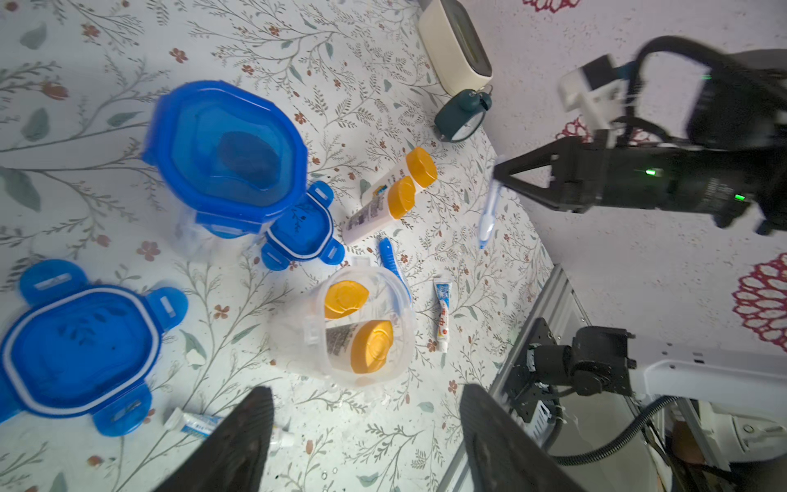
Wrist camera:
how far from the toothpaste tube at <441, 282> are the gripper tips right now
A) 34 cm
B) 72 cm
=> A) 34 cm
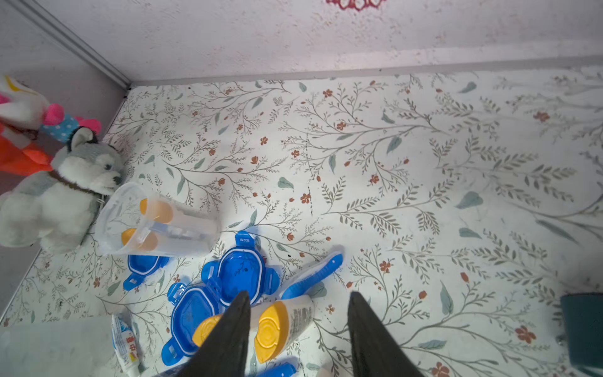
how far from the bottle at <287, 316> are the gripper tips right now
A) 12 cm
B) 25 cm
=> A) 12 cm
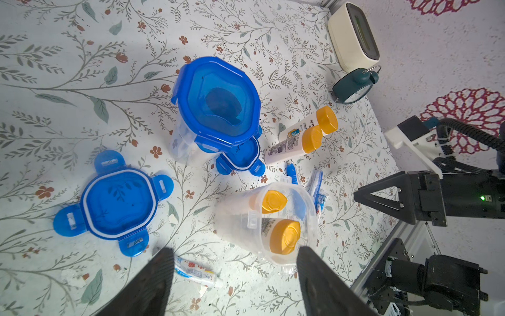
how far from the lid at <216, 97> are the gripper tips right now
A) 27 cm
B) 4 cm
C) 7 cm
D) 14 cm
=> D) 14 cm
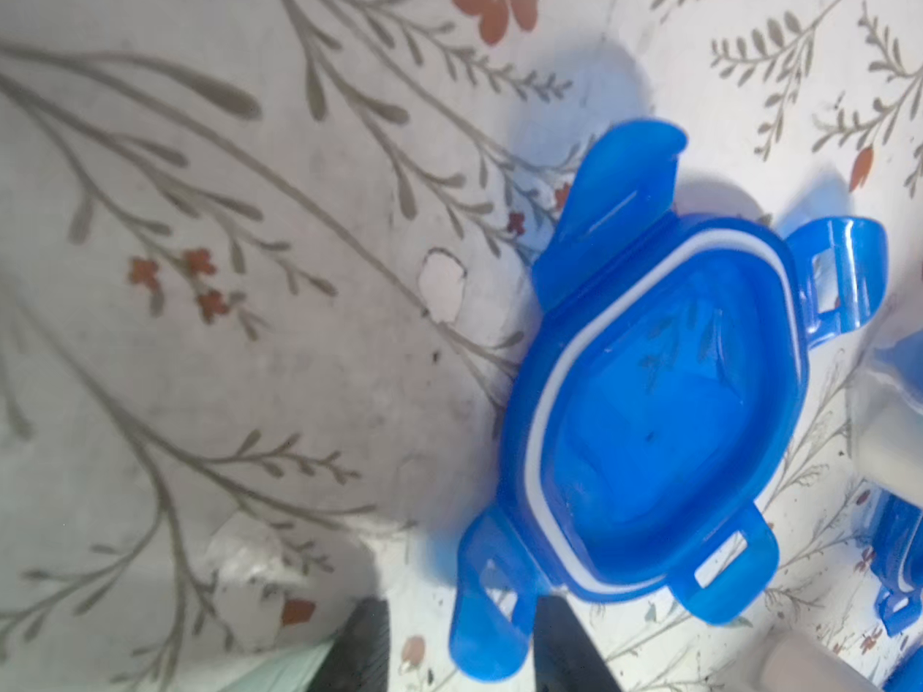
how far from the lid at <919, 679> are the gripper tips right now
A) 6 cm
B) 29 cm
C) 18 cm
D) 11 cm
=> B) 29 cm
